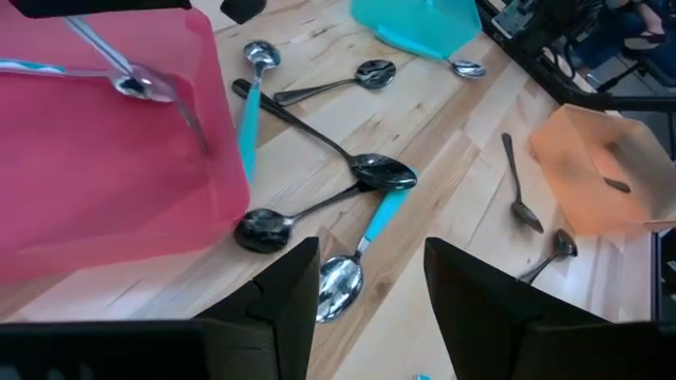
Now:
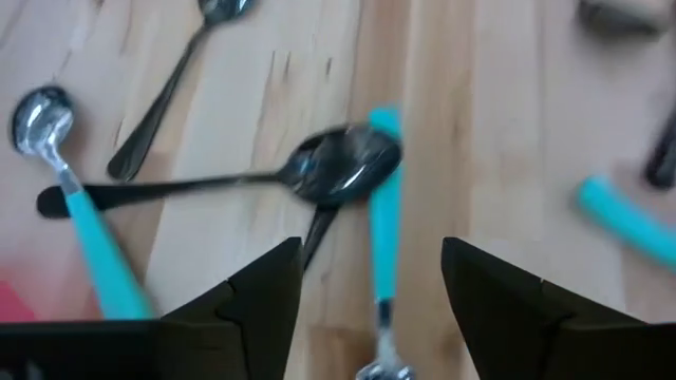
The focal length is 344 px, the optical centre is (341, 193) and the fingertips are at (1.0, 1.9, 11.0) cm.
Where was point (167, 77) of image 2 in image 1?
[324, 84]
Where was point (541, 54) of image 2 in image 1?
[488, 206]
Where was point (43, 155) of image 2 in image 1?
[253, 66]
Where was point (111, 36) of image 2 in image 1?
[311, 50]
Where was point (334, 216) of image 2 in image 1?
[362, 193]
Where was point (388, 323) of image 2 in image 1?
[362, 253]
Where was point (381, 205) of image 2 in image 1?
[390, 201]
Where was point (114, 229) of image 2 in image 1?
[260, 120]
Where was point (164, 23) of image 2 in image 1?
[337, 65]
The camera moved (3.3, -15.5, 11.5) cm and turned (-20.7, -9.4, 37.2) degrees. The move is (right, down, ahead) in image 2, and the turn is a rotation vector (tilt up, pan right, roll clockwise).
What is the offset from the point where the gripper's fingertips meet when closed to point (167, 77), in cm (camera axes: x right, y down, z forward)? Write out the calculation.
In image 1: (324, 84)
Lens distortion: small
Without the rotation = (324, 84) rotated by (20.7, 9.4, -37.2) degrees = (261, -43)
Parallax in y = -43 - 77 = -120 px
Pixels from centre = -43 - 193 = -236 px
Depth = (focal length · move down - pixels from centre · move ahead) / parallax = (344 · (-15.5) - (-236) · 11.5) / (-120) = (-5332 - (-2714)) / (-120) = -2618 / (-120) = 21.8 cm
Right of the camera ≈ -11.2 cm
Down from the camera ≈ -7.4 cm
From the fingertips = (right, down, depth) - fingertips = (-11.2, -7.4, 21.8) - (1.0, 1.9, 11.0) = (-12.2, -9.3, 10.8) cm
Between the fingers? no
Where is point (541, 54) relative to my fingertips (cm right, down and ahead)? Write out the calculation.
In image 1: (488, 206)
Lens distortion: small
Without the rotation = (488, 206) rotated by (20.7, 9.4, -37.2) degrees = (506, -53)
Parallax in y = -53 - 54 = -107 px
Pixels from centre = -53 - 193 = -246 px
Depth = (focal length · move down - pixels from centre · move ahead) / parallax = (344 · (-15.5) - (-246) · 11.5) / (-107) = (-5332 - (-2829)) / (-107) = -2503 / (-107) = 23.4 cm
Right of the camera ≈ 13.8 cm
Down from the camera ≈ -9.6 cm
From the fingertips = (right, down, depth) - fingertips = (13.8, -9.6, 23.4) - (1.0, 1.9, 11.0) = (12.8, -11.5, 12.4) cm
Between the fingers? no
